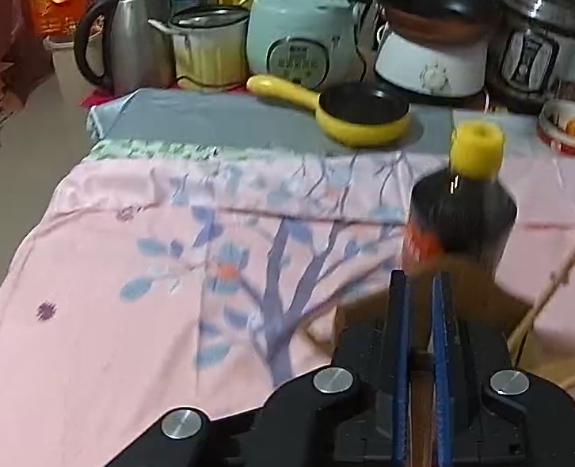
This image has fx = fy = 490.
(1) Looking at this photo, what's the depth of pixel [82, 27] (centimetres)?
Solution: I'd say 85.5 centimetres.
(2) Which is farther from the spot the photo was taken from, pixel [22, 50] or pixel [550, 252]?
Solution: pixel [22, 50]
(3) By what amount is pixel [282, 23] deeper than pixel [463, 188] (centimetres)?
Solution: Around 52.8 centimetres deeper.
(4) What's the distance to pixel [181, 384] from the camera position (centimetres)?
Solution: It's roughly 44.8 centimetres from the lens.
